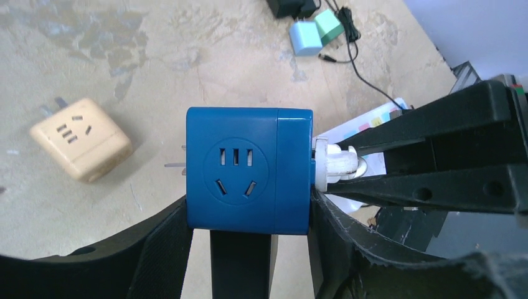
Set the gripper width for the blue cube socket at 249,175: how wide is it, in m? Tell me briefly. The span of the blue cube socket at 249,175 from edge to edge is 0.057m.
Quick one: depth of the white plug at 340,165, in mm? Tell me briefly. The estimated depth of the white plug at 340,165 from the camera is 151mm.
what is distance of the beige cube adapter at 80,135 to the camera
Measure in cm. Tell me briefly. The beige cube adapter at 80,135 sits 23.0cm from the camera.
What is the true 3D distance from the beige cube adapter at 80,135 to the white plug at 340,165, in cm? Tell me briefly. Between the beige cube adapter at 80,135 and the white plug at 340,165, the distance is 22.0cm.
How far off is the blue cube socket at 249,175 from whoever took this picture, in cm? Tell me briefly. From the viewpoint of this photo, the blue cube socket at 249,175 is 12.0cm away.
